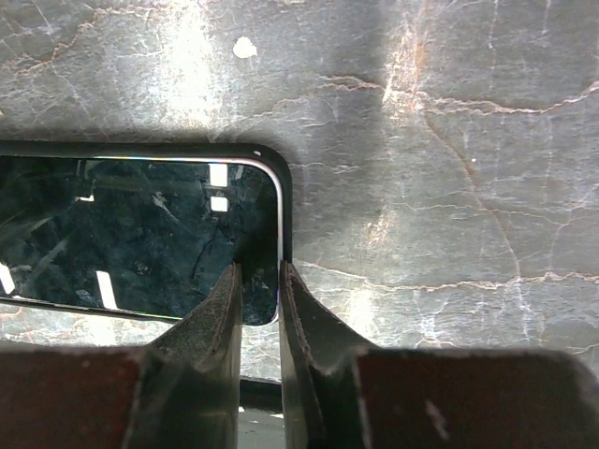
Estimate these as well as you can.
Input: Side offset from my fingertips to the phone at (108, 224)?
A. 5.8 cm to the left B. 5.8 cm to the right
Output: A. 5.8 cm to the left
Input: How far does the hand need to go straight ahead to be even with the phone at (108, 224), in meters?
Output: 0.017 m
